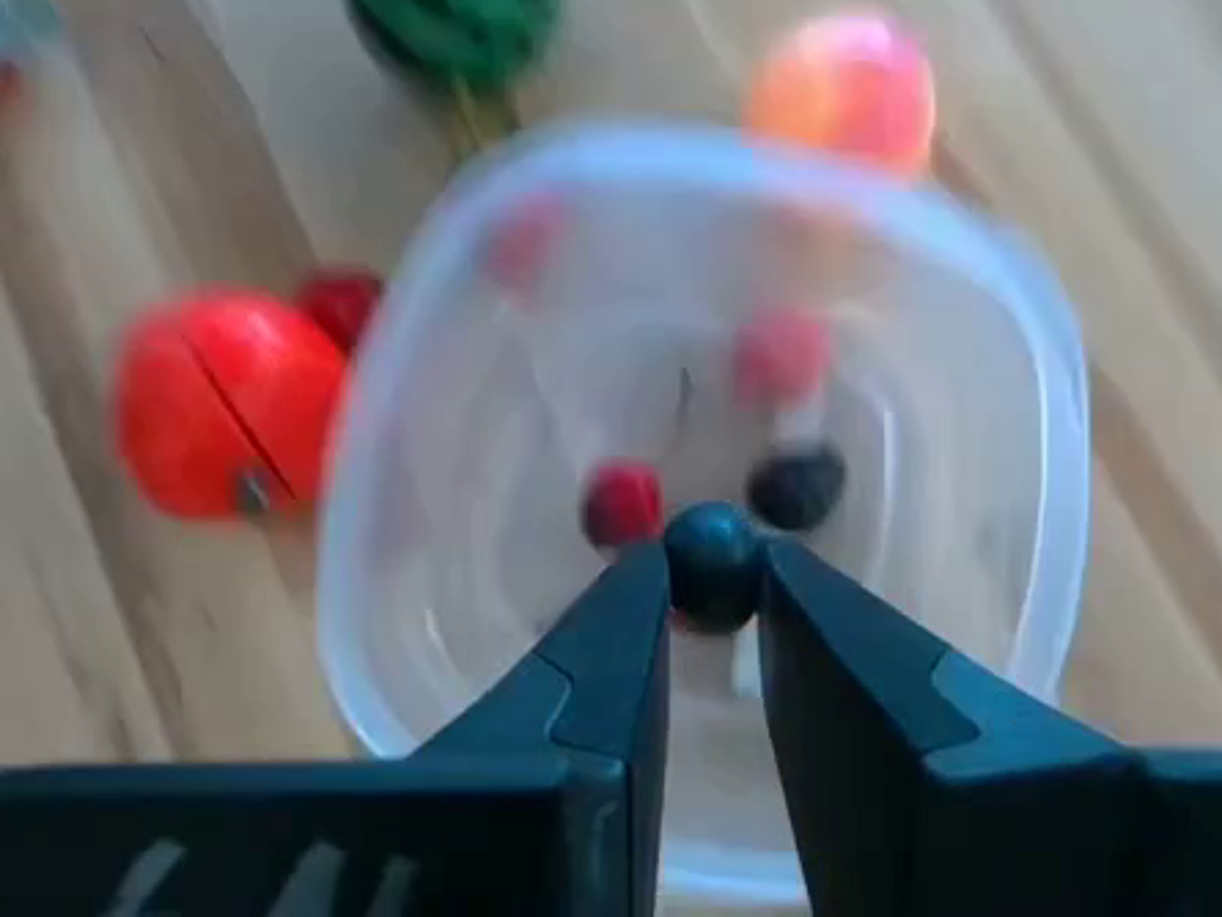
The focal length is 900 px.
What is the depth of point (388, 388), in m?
0.24
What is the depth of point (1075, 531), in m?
0.26
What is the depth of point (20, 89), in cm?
27.3
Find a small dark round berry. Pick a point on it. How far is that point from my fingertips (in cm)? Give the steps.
Where the fingertips would meet: pixel (731, 579), depth: about 10.9 cm
Small dark round berry: pixel (709, 561), depth: about 10.8 cm
Ahead = object depth - fingertip depth = 10.8 - 10.9 = -0.1 cm
Right of the fingertips: about -0.3 cm
Down from the fingertips: about -0.2 cm
Total distance = sqrt(ahead^2 + right^2 + down^2) = sqrt((-0.1)^2 + (-0.3)^2 + (-0.2)^2) = 0.4 cm
